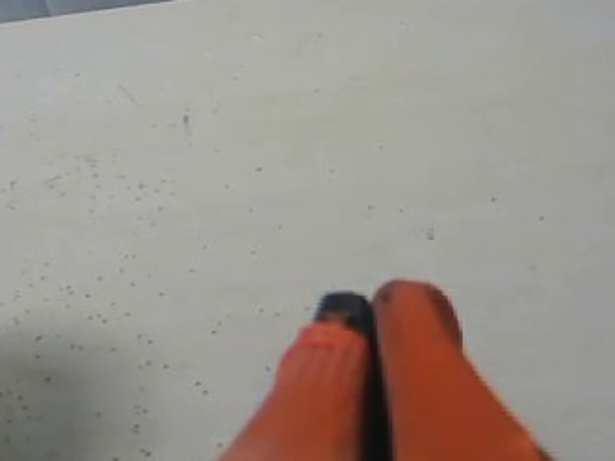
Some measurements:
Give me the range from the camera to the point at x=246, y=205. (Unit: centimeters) Somewhere near 46.2 cm.
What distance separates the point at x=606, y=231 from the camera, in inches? 16.1 in or so.
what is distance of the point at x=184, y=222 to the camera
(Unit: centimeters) It's 45.8 cm away.
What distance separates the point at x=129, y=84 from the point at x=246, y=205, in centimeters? Somewhere around 16.3 cm.
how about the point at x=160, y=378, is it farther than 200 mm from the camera Yes
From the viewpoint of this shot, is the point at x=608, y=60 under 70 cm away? Yes
